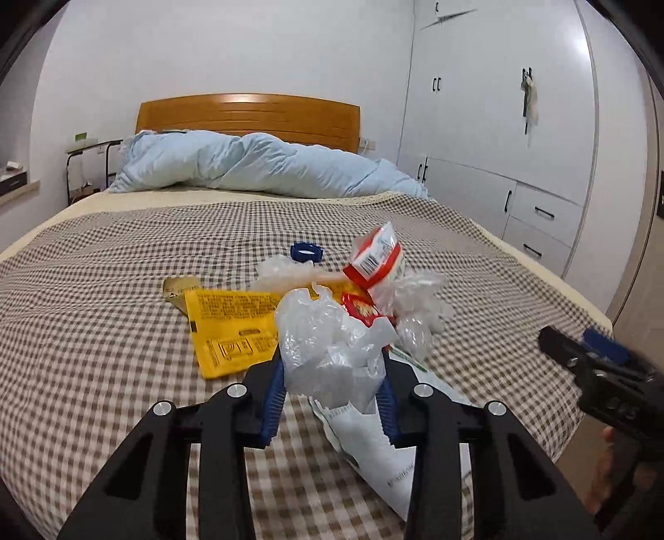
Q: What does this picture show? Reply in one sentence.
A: A black gripper holds a crumpled clear plastic bag above a checked bed cover scattered with plastic packaging.
Q: Determine whether the surface at (153, 279) or the white pouch at (374, 449) is closer to the camera. Format: JSON
A: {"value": "white pouch at (374, 449)"}
Q: Work out whether the surface at (295, 75) or the surface at (367, 367) is the more distant one. Format: JSON
A: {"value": "surface at (295, 75)"}
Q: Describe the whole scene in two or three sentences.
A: The view is of a bedroom, with a large bed covered in a brown and white checked cloth and a light blue quilt bunched up by the wooden headboard. Plastic bags and packets, including a yellow one and a red and white one, are piled on the bed, and a gripper is holding a crumpled clear bag. White cupboards with black handles stand on the right, and part of a second black device is visible at the right edge.
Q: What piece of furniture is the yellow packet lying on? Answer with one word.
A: Bed
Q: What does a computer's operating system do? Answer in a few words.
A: Manages hardware and runs programs
Q: Depth order question: does the surface at (485, 135) come after the surface at (369, 138) going away from the camera? Format: JSON
A: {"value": false}
